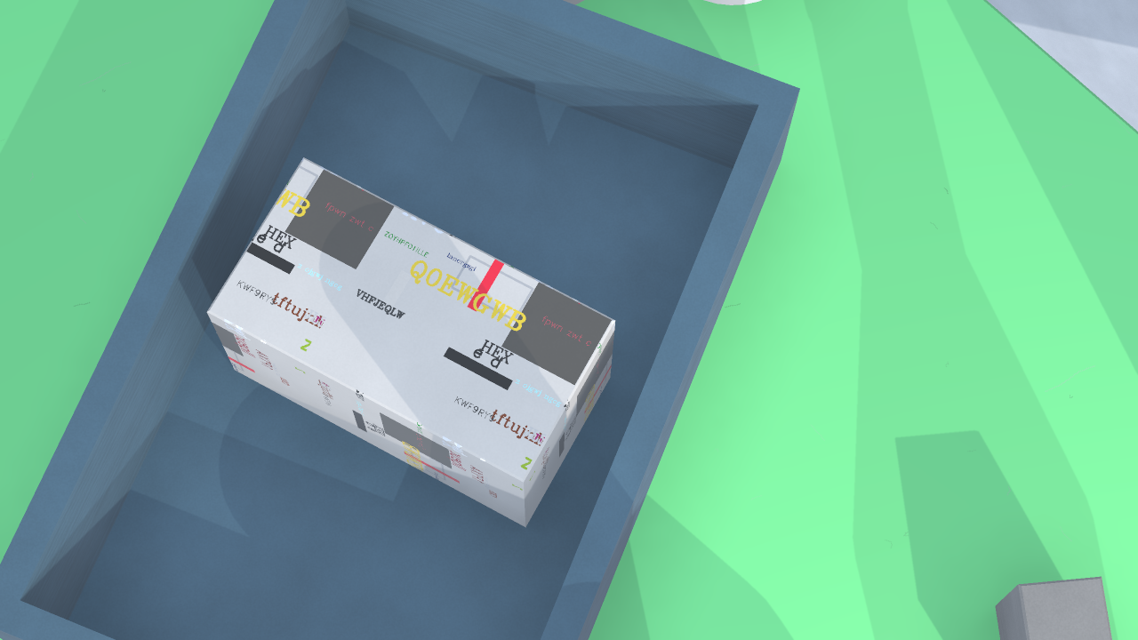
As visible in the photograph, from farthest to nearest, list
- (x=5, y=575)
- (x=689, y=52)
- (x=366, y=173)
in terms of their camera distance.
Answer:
(x=366, y=173) → (x=689, y=52) → (x=5, y=575)

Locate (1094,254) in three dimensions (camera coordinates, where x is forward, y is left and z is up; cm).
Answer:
(91.8, -21.4, 2.7)

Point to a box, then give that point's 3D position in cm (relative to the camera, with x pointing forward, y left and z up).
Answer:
(414,340), at (82.0, 5.6, -0.8)

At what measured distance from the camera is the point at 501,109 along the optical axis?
3.057 ft

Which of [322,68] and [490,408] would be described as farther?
[322,68]

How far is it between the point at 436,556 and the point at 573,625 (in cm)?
9.7

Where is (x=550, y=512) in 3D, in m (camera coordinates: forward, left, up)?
(0.881, 0.007, -0.075)

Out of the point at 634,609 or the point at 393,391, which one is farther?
the point at 634,609

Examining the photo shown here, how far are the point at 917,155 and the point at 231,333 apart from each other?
11.57 inches

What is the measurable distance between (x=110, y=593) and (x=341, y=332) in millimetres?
146

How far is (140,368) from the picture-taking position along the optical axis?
834mm

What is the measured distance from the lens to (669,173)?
3.031 feet

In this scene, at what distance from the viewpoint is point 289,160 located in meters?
0.924

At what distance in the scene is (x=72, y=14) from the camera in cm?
94.6

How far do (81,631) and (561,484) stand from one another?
0.646 feet

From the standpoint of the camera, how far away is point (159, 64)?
94.0cm

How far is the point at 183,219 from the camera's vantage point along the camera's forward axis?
2.756 feet

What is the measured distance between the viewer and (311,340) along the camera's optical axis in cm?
82.0
